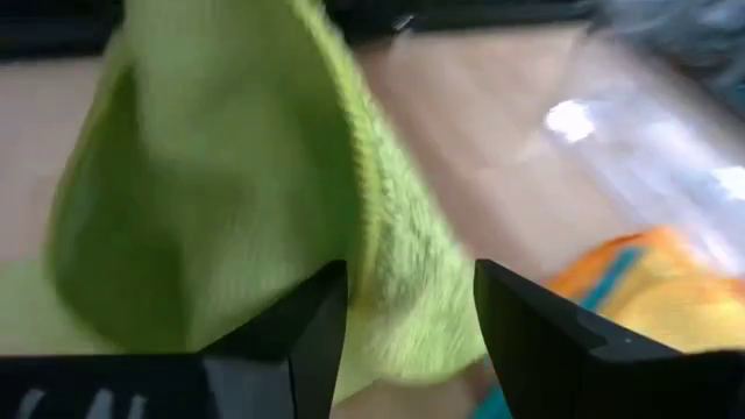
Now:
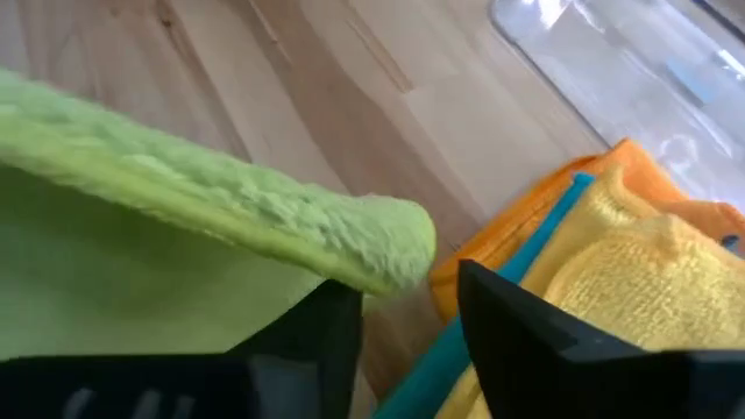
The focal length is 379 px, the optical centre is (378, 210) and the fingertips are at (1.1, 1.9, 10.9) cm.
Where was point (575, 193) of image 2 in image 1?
[626, 259]
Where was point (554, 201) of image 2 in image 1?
[606, 265]
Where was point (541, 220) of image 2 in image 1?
[595, 279]
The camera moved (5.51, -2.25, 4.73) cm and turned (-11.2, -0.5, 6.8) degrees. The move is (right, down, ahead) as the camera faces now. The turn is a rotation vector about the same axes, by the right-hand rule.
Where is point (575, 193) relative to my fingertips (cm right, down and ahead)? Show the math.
Same point in image 1: (626, 259)
Lens distortion: small
With the camera's turn undone = (626, 259) rotated by (11.2, 0.5, -6.8) degrees = (631, 155)
Disparity in x = 631 - 575 = 56 px
Pixels from centre = 631 - 378 = 253 px
Depth = (focal length * move right - pixels from centre * move ahead) / disparity = (379 * 5.51 - 253 * 4.73) / 56 = (2088.29 - 1196.69) / 56 = 891.6 / 56 = 15.9 cm
Right of the camera = (x - centre x) * depth / focal length = (575 - 378) * 15.9 / 379 = 8.3 cm
Down from the camera = (y - centre y) * depth / focal length = (193 - 210) * 15.9 / 379 = -0.7 cm
Offset = (right, down, depth) - fingertips = (8.3, -0.7, 15.9) - (1.1, 1.9, 10.9) = (7.2, -2.6, 5.0) cm
Is that point where the fingertips would close? no
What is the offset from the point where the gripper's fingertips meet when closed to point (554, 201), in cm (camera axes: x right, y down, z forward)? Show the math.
Same point in image 1: (606, 265)
Lens distortion: small
With the camera's turn undone = (606, 265) rotated by (11.2, 0.5, -6.8) degrees = (611, 163)
Disparity in x = 611 - 554 = 57 px
Pixels from centre = 611 - 378 = 233 px
Depth = (focal length * move right - pixels from centre * move ahead) / disparity = (379 * 5.51 - 233 * 4.73) / 57 = (2088.29 - 1102.09) / 57 = 986.2 / 57 = 17.3 cm
Right of the camera = (x - centre x) * depth / focal length = (554 - 378) * 17.3 / 379 = 8.0 cm
Down from the camera = (y - centre y) * depth / focal length = (201 - 210) * 17.3 / 379 = -0.4 cm
Offset = (right, down, depth) - fingertips = (8.0, -0.4, 17.3) - (1.1, 1.9, 10.9) = (6.9, -2.3, 6.4) cm
Is that point where the fingertips would close? no
